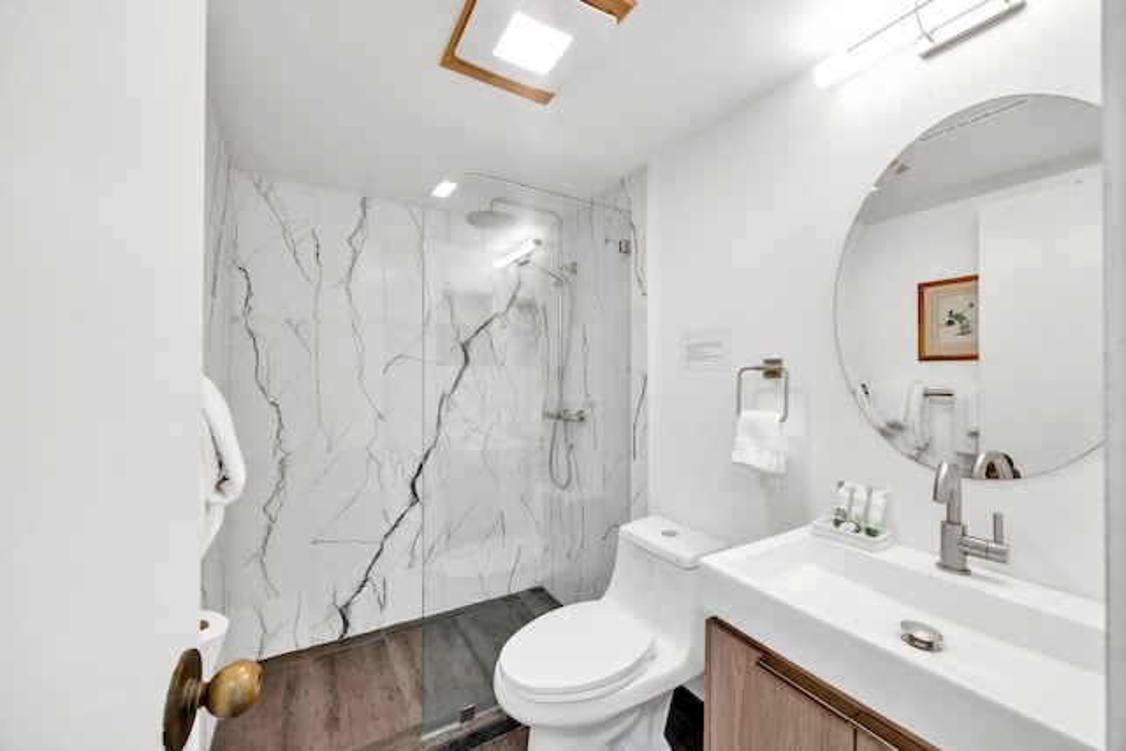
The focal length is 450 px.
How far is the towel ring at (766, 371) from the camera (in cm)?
152.5
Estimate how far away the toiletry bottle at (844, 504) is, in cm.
131.1
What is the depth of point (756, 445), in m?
1.478
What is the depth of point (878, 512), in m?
1.251
